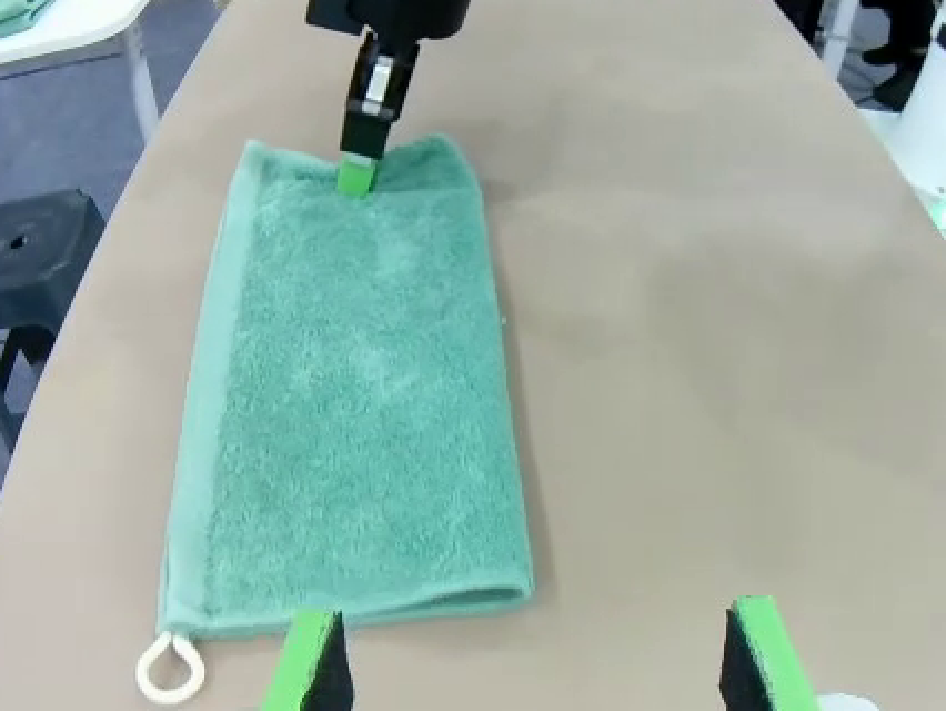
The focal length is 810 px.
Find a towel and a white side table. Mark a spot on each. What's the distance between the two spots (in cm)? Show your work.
Towel: at (360, 401), depth: about 40.5 cm
White side table: at (69, 12), depth: about 78.2 cm
Offset across the image: about 67.7 cm
Depth offset = 78.2 - 40.5 = 37.7 cm
Distance = sqrt(offset across the image^2 + depth offset^2) = sqrt(67.7^2 + 37.7^2) = 77.5 cm
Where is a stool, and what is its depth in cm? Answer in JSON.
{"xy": [36, 258], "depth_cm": 117.8}
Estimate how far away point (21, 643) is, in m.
0.310
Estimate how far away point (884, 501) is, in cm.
38.5
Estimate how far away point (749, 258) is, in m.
0.500
